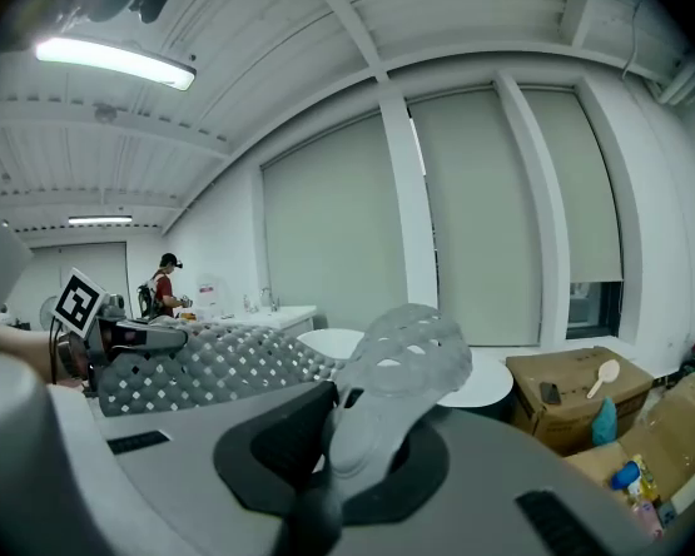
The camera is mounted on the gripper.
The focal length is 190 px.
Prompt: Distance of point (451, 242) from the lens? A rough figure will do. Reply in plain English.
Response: Roughly 130 centimeters from the viewpoint.

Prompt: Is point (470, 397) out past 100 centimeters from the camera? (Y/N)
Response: N

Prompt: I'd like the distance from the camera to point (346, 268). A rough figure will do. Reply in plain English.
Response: It's about 168 centimeters away.

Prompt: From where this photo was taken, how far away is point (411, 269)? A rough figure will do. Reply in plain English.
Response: 130 centimeters, roughly.

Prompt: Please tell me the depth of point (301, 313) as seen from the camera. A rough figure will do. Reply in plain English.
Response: 153 centimeters from the camera.

